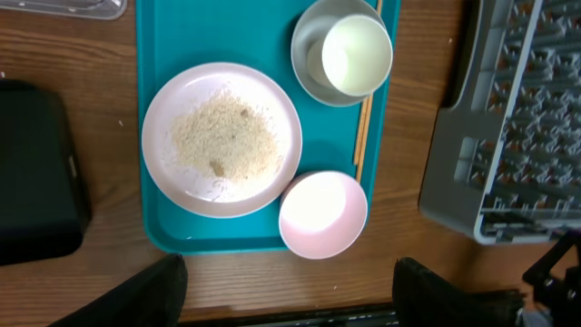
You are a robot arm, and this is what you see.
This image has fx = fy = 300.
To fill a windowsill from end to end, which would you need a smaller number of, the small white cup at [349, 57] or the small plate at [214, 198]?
the small plate
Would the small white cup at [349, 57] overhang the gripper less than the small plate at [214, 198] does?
yes
